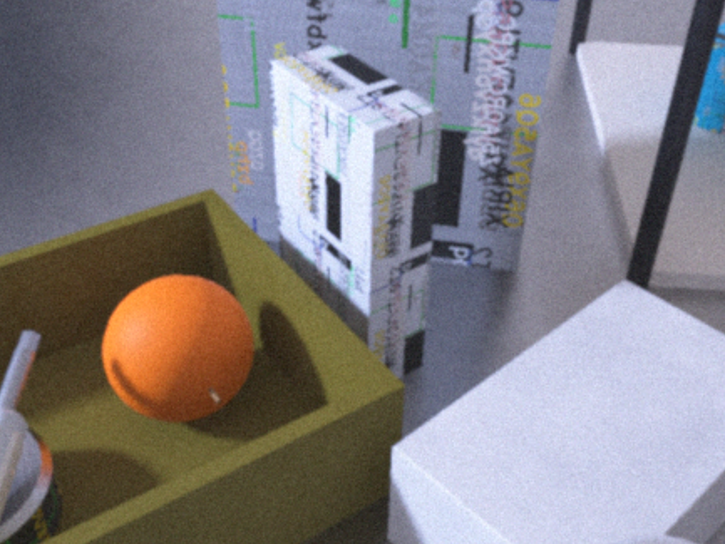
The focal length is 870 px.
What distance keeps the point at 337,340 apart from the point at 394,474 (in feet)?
0.24

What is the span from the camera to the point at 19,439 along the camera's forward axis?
0.39m

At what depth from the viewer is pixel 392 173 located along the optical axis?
1.365 feet

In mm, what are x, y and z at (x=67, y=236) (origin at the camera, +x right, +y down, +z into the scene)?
(-165, -20, 492)

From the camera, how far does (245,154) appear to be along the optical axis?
0.58 metres

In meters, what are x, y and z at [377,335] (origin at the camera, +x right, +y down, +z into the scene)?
(0.008, 0.035, 0.477)

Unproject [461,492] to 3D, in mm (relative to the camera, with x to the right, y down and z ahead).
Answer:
(41, 93, 365)

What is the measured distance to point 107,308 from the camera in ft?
1.72

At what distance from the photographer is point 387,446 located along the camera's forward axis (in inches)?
16.66

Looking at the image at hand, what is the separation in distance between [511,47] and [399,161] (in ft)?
0.43

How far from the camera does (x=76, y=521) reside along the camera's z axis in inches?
16.91

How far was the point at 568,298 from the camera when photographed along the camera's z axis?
1.876ft

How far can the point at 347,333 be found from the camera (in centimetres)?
43.1

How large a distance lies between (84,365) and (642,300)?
31.9 cm

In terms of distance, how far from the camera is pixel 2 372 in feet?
1.66
